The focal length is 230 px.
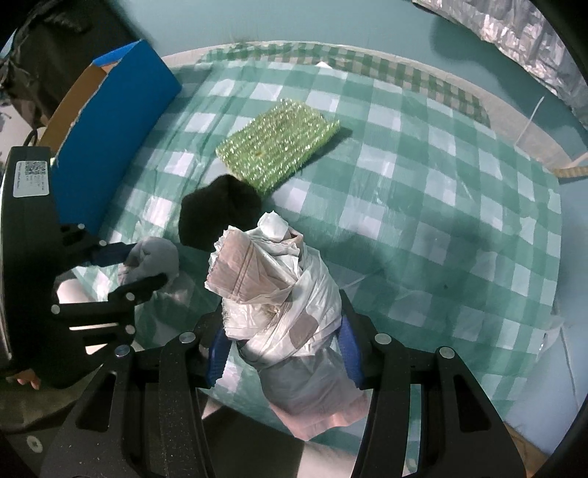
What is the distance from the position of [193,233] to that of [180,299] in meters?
0.07

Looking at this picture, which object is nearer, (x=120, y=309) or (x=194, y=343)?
(x=194, y=343)

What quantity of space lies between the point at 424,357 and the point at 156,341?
0.786 ft

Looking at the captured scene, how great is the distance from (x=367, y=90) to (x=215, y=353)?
279 mm

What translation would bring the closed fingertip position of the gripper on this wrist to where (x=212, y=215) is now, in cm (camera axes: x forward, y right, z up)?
(4.1, -5.7, 5.4)

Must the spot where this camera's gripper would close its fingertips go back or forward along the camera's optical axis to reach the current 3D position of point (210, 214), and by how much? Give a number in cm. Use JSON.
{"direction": "forward", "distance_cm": 4.1}

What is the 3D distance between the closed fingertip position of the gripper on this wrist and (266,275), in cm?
4.2

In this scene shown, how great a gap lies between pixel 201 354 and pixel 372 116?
247 mm

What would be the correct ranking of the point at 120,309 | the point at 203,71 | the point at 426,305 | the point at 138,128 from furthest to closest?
1. the point at 203,71
2. the point at 138,128
3. the point at 426,305
4. the point at 120,309

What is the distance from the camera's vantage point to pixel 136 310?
207mm

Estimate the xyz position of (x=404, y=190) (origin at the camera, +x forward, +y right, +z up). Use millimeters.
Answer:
(182, 109, 43)

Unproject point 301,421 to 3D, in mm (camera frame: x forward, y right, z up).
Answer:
(96, 9, -102)

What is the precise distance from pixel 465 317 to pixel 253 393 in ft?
0.68

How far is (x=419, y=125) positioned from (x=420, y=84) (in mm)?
605

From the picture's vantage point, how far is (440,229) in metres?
0.17

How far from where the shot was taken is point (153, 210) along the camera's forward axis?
0.741 feet

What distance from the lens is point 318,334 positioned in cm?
9.6

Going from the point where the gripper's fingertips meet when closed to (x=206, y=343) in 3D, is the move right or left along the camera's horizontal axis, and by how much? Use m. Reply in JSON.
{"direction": "left", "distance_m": 0.031}

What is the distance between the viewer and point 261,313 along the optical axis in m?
0.09

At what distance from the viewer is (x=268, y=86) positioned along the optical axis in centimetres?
23.1

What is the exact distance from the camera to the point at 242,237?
0.09 metres

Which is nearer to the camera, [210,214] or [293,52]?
[210,214]

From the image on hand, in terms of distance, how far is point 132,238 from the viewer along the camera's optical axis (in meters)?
0.23

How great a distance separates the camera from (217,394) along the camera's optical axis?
0.579ft

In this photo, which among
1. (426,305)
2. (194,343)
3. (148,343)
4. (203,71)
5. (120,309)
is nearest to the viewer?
(194,343)

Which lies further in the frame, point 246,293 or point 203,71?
point 203,71

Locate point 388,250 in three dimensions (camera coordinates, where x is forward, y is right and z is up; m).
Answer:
(0.176, 0.087, -0.011)
